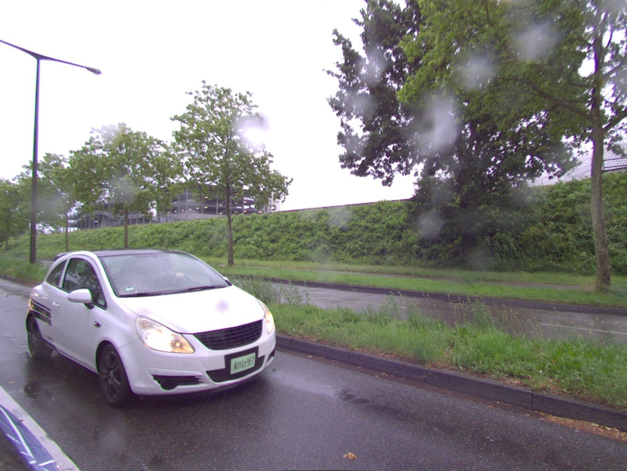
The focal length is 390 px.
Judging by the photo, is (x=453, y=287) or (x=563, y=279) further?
(x=563, y=279)

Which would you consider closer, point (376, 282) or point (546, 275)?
point (376, 282)

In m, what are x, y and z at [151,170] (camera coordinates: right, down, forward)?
(-15.15, -5.95, 37.17)

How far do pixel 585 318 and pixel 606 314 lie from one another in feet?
1.70

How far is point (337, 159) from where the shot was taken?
2428 centimetres

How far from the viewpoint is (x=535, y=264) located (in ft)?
71.2

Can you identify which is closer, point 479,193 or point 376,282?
point 376,282

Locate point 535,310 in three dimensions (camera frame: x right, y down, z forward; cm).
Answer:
(601, 197, 1041)

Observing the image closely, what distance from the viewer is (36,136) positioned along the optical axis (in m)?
18.3

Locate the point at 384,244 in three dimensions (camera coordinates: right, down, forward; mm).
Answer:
(5646, 710, 30858)

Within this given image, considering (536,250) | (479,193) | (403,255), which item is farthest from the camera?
(403,255)

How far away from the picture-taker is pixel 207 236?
50.9 meters

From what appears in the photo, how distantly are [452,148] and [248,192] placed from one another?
13.2m

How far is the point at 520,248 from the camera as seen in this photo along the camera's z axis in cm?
2339

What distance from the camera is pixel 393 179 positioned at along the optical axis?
2374 cm

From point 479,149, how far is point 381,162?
5.96 m

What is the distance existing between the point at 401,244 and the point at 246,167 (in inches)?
549

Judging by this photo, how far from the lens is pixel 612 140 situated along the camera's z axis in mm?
13568

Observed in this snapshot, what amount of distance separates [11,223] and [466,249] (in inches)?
2701

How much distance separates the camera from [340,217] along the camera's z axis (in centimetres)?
3897

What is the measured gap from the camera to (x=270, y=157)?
70.6 ft

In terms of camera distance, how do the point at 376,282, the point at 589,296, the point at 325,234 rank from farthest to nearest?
1. the point at 325,234
2. the point at 376,282
3. the point at 589,296

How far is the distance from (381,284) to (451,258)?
13.0 meters
